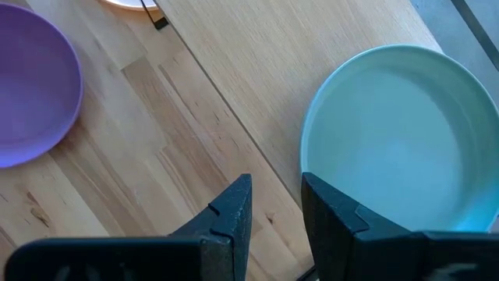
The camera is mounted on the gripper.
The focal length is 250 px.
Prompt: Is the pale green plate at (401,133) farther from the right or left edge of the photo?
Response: left

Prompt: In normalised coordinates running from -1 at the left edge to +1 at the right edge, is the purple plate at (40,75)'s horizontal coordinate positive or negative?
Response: negative

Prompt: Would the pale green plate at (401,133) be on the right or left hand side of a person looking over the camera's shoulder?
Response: right

